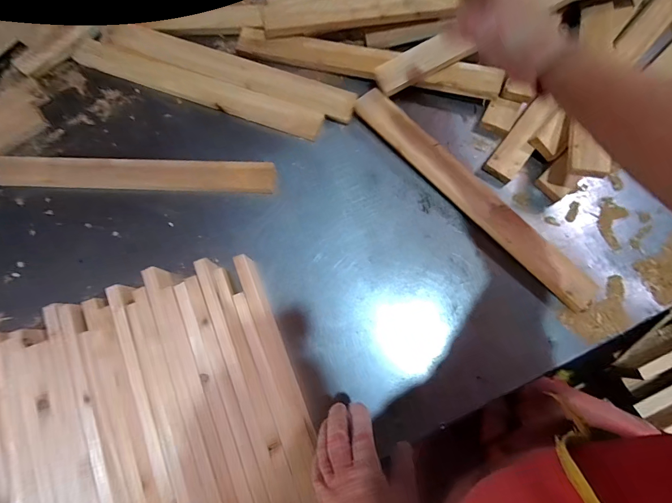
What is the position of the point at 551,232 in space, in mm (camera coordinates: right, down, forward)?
(360, -31, 555)

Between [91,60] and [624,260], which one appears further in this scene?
[91,60]

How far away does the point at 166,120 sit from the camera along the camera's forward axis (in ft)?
2.09

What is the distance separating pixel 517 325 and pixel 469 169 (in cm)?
27.1

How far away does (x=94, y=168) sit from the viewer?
2.010ft

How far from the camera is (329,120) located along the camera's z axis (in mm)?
609

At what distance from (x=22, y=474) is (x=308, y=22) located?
0.84 metres

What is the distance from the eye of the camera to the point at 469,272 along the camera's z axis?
0.54m

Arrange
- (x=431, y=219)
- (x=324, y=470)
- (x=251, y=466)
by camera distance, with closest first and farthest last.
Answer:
(x=324, y=470)
(x=251, y=466)
(x=431, y=219)

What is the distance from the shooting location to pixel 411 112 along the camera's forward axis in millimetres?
621

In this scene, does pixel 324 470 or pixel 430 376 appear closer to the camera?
pixel 324 470

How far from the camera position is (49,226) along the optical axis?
0.59 metres

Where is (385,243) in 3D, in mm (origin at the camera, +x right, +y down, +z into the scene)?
(83, -13, 557)

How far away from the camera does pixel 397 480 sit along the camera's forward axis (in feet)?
1.15

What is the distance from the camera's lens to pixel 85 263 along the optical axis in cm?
57.6

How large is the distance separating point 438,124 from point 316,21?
29.7 centimetres

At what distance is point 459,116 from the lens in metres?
0.61

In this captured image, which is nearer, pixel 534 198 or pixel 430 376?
pixel 430 376

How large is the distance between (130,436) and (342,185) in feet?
1.61

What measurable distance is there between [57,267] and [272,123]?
0.45m

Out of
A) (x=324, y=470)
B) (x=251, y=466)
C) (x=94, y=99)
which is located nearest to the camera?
(x=324, y=470)

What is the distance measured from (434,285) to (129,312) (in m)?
0.47

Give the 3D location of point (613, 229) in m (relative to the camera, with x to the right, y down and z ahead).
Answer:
(0.464, -0.037, 0.555)
